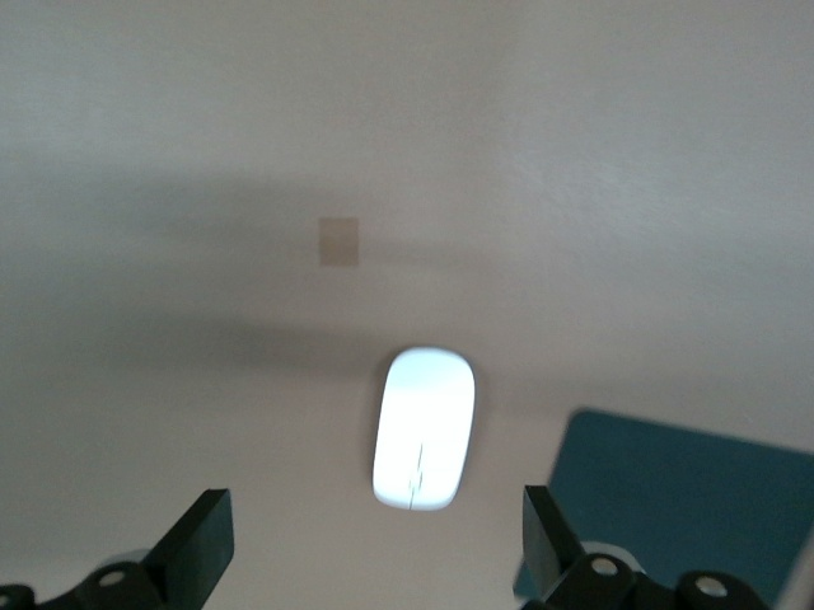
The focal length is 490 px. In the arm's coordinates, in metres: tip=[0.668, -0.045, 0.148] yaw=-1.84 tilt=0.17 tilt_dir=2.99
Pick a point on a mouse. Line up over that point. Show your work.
Mouse: pixel (427, 397)
Spot straight below the gripper: (389, 342)
Error right in the picture ≈ 0.024 m
Error up in the picture ≈ -0.036 m
Picture right, in the arm's axes = (cos(yaw), sin(yaw)) = (cos(-1.84), sin(-1.84)) = (-0.266, -0.964)
Picture up, in the arm's axes = (-sin(yaw), cos(yaw)) = (0.964, -0.266)
Move = error right * picture right + error up * picture up = 0.024 * (-0.266, -0.964) + (-0.036) * (0.964, -0.266) = (-0.041, -0.014) m
Target = tip + move = (0.668, -0.045) + (-0.041, -0.014) = (0.627, -0.059) m
Length of the move = sqrt((-0.041)^2 + (-0.014)^2) = 0.043 m
Already lined up (within 0.02 m)? 0.043 >= 0.02, so no
